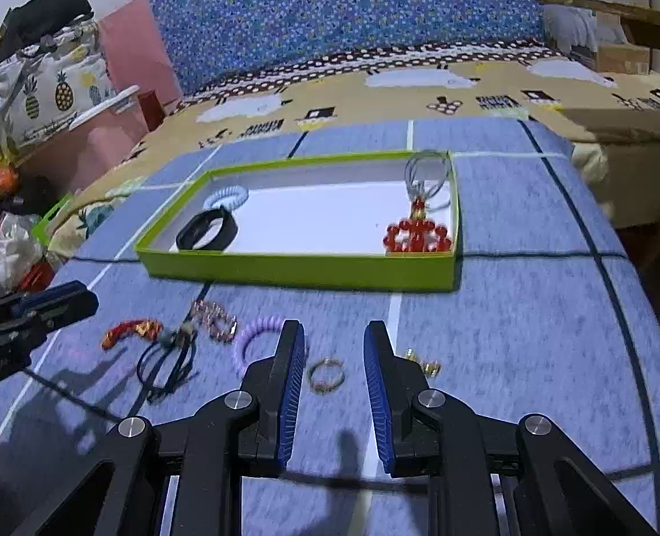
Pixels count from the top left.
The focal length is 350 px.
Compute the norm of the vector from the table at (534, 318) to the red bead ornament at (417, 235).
Close to 10 centimetres.
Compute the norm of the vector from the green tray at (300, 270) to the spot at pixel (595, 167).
Close to 56 centimetres.
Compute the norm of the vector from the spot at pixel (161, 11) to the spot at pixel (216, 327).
Close to 165 centimetres.
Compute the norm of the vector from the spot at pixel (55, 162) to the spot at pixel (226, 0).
Close to 96 centimetres.
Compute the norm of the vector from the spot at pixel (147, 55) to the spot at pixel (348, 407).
Close to 178 centimetres.
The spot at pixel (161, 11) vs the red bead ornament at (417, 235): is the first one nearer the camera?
No.
